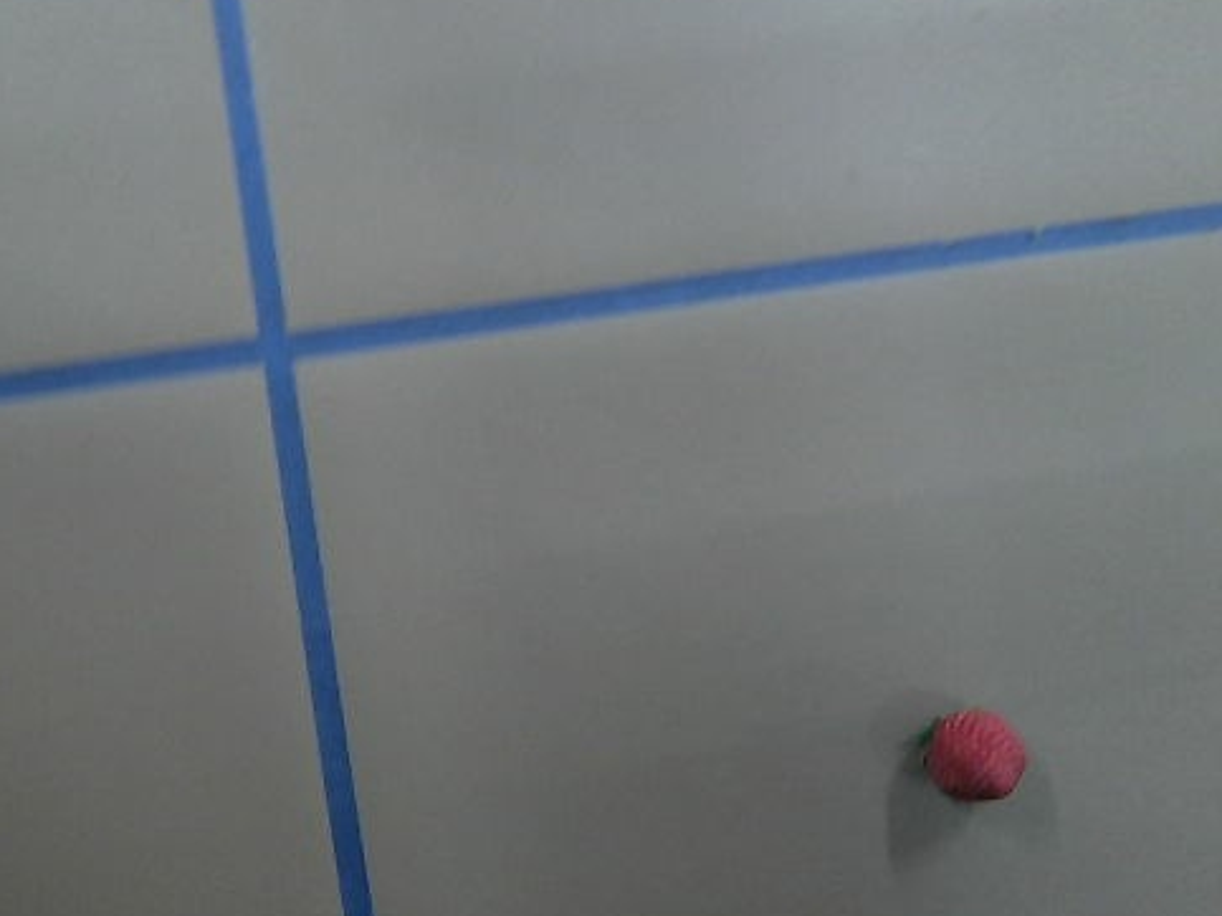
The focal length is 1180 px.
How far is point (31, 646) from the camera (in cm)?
38.6
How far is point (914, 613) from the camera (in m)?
0.406
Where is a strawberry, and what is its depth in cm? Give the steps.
Position in the image: (975, 755)
Endpoints: (924, 761), (1024, 748)
Span in the image = sqrt((1024 - 924)^2 + (761 - 748)^2) = 101 px
Actual span: about 3.2 cm
Depth = focal length * actual span / span in the image = 1180 * 3.2 / 101 = 37.4 cm
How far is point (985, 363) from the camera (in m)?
0.410
